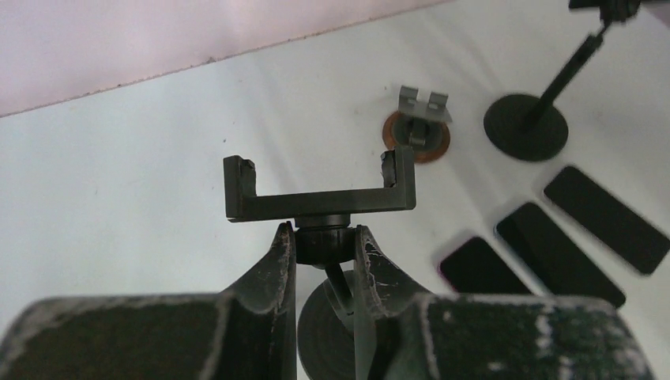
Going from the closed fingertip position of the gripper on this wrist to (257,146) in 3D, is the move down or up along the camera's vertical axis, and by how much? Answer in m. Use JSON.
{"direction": "up", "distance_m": 0.079}

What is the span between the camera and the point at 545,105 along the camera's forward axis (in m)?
0.435

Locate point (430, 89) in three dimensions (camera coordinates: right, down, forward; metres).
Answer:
(0.143, -0.155, 0.518)

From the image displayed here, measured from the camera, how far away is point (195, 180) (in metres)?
0.447

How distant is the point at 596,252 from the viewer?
0.402m

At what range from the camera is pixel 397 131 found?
1.533ft

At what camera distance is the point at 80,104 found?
0.501m

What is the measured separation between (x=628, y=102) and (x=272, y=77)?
1.780 feet

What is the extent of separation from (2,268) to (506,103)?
2.225 ft

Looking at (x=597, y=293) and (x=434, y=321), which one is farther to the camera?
(x=597, y=293)

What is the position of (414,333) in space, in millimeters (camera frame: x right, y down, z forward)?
(8, 15, 37)

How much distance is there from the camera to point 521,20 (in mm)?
590

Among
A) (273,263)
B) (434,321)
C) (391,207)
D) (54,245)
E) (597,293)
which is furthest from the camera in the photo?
(54,245)

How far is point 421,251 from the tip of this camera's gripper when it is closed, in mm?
280

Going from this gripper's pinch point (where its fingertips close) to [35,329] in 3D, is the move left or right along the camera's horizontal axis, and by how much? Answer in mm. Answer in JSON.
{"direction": "left", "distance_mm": 26}

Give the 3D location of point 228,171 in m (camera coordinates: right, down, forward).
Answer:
(-0.041, -0.007, 0.128)

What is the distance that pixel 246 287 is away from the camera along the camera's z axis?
0.081 m

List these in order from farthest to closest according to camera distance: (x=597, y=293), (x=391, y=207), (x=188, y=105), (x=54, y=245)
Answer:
(x=188, y=105) > (x=54, y=245) > (x=597, y=293) > (x=391, y=207)

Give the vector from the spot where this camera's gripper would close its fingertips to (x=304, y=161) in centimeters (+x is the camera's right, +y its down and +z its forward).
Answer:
(-4.2, -5.8, 31.1)

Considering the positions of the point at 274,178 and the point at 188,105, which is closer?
the point at 274,178

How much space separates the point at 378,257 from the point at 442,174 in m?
0.372

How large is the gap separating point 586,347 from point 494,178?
0.458 m

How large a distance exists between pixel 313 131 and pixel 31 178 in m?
0.380

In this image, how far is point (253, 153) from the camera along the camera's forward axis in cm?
46.5

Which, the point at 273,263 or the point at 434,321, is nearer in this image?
the point at 434,321

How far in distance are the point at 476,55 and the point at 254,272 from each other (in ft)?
1.897

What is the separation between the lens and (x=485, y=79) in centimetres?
52.8
